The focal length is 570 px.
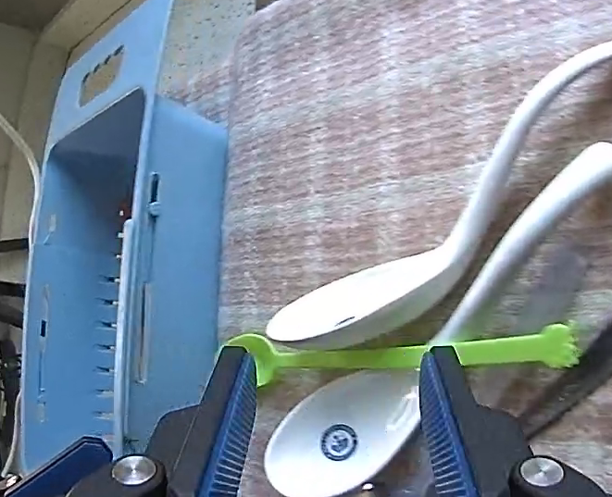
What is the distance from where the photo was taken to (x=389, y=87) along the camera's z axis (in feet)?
0.757

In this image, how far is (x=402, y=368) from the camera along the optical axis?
0.658ft

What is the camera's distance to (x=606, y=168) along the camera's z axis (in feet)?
0.501

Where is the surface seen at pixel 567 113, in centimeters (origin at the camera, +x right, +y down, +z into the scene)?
(8.8, -4.5, 17.4)

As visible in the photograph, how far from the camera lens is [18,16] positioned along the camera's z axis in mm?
586

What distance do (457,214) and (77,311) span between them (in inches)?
12.33

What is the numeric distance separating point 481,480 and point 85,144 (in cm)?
37.8

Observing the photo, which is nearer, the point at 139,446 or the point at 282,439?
the point at 282,439

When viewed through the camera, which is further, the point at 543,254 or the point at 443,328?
the point at 443,328

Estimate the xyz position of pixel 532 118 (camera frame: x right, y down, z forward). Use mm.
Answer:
(71, -40, 167)

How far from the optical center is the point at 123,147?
0.390 meters

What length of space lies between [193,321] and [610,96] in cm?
22.5

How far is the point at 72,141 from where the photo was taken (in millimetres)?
384

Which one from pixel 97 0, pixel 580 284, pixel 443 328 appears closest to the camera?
pixel 580 284

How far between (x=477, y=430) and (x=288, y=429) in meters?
0.133

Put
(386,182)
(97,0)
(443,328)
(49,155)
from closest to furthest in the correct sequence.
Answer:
(443,328)
(386,182)
(49,155)
(97,0)

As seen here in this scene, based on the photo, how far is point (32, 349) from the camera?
0.384m

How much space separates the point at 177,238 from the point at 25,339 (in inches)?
7.14

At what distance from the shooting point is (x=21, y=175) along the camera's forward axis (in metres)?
0.611

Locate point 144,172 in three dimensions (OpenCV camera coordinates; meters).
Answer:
(-0.080, -0.037, 0.273)

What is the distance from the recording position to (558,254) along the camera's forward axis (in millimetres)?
172

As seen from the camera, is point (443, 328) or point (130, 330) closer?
point (443, 328)

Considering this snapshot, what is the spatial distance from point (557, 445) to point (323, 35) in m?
0.208
